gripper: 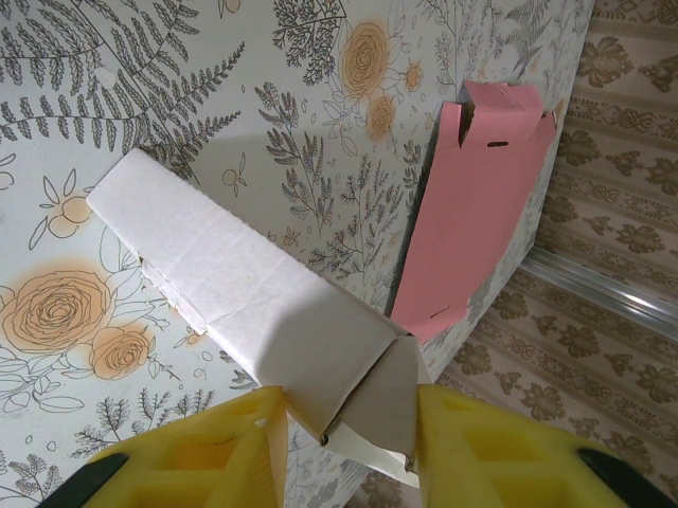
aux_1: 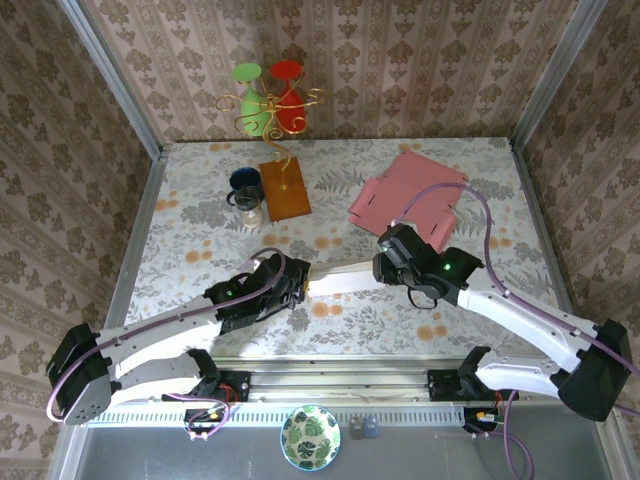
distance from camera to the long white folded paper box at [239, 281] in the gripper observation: 11.3 cm
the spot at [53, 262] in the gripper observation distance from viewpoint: 15.4 cm
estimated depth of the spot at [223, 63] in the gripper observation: 16.9 cm
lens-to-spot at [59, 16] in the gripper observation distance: 12.4 cm
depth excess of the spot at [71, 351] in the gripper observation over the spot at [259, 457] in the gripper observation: 10.9 cm
